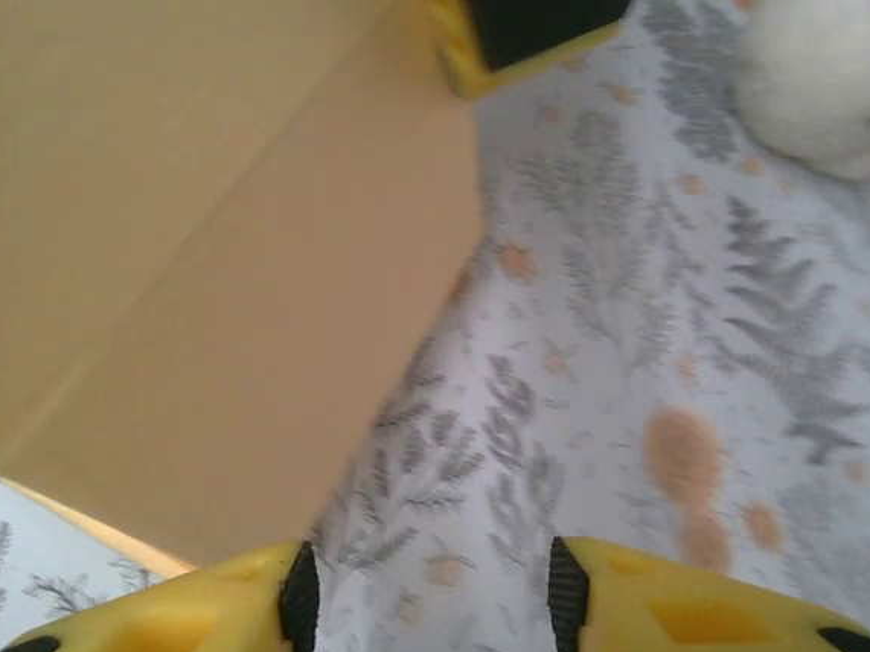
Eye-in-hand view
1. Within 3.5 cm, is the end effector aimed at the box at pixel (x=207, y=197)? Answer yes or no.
no
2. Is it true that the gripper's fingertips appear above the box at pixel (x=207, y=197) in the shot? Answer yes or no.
No.
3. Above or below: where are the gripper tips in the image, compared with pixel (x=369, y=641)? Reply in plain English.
In the image, the gripper tips are above pixel (x=369, y=641).
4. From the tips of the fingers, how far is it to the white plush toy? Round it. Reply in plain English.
The gap is 35 cm.
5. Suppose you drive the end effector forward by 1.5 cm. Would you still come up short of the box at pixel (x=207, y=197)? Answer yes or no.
yes
